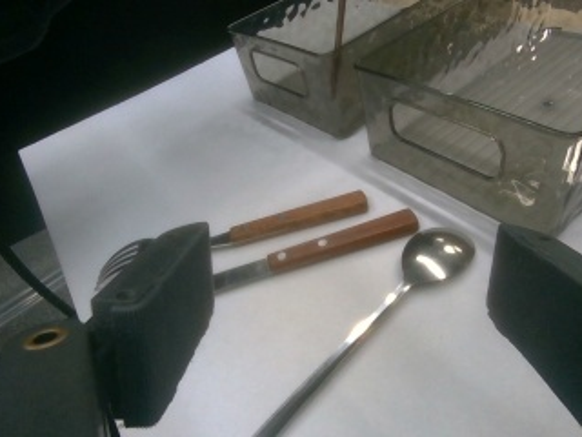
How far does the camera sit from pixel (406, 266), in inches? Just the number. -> 9.1
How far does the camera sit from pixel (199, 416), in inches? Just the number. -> 8.0
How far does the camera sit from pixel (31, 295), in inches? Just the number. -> 49.7
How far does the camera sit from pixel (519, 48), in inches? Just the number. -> 14.6
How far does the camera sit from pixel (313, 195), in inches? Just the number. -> 11.8
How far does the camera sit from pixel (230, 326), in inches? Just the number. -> 9.3
